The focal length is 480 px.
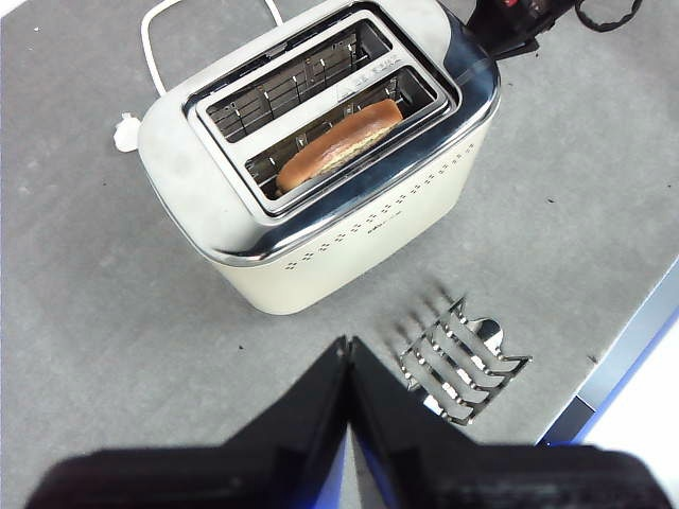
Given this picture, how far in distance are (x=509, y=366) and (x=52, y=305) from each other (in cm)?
45.3

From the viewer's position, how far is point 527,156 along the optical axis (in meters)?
0.53

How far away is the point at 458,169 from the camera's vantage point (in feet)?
1.30

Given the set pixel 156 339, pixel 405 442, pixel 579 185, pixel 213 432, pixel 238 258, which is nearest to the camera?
pixel 405 442

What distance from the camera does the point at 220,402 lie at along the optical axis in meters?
0.45

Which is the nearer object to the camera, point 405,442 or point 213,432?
point 405,442

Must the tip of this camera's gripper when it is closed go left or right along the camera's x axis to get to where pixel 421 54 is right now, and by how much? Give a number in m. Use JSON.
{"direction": "right", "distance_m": 0.053}

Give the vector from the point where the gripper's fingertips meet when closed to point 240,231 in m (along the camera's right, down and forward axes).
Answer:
(-0.070, -0.045, 0.186)

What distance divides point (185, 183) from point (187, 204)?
15mm

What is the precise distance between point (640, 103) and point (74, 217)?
636 millimetres

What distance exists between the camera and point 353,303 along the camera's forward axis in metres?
0.48

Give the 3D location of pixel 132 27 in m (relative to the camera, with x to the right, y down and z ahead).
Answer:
(-0.267, -0.283, 0.600)

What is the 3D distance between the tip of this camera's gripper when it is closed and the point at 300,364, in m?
0.35

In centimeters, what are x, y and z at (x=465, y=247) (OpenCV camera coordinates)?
(12.1, -0.8, 49.6)

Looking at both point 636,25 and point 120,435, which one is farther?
point 636,25

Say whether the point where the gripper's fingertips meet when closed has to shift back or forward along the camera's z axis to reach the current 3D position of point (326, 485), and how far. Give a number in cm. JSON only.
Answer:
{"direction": "back", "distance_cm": 3.2}

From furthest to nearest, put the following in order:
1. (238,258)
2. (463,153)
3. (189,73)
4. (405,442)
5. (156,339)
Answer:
(189,73)
(156,339)
(463,153)
(238,258)
(405,442)

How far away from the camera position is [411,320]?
473 millimetres

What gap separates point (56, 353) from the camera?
0.47 m

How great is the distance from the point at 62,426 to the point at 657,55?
2.466 feet

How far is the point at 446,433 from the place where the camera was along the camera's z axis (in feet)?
0.27

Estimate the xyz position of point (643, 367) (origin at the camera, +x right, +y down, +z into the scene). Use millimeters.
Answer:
(282, 107, 461)

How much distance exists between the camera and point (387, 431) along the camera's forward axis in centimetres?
8.2

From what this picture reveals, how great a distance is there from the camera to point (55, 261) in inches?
19.76

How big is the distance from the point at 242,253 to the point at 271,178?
0.195ft

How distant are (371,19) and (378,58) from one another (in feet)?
0.12
